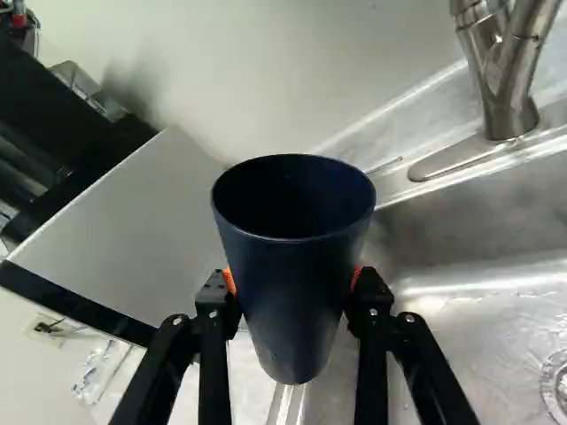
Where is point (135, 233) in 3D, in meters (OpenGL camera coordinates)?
(-0.252, -0.019, -0.340)

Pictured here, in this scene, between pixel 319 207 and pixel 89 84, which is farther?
pixel 89 84

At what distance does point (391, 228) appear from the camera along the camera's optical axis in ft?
1.23

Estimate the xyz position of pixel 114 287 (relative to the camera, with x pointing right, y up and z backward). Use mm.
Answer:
(-256, -96, -304)

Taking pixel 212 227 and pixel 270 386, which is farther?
pixel 212 227

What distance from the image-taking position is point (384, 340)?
10.8 cm

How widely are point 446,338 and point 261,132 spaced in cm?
53.8

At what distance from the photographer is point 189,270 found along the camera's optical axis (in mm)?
388

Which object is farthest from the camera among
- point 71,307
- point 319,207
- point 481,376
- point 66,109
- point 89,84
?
point 89,84

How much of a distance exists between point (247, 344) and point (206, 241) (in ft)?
0.68

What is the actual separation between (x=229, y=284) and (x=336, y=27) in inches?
15.86

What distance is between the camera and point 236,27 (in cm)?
35.4

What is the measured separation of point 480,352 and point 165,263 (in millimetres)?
524

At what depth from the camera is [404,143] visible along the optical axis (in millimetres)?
394

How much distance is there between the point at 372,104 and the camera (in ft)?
1.27

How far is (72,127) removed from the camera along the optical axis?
1.108ft

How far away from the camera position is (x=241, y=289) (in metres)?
0.11

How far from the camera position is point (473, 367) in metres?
0.31

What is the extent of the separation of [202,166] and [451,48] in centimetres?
48.3

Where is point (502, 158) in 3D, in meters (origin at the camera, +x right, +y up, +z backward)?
(0.267, 0.079, -0.262)

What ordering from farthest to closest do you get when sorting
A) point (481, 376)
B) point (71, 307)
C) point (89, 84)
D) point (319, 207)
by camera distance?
1. point (89, 84)
2. point (481, 376)
3. point (71, 307)
4. point (319, 207)

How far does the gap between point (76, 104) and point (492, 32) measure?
0.58 metres
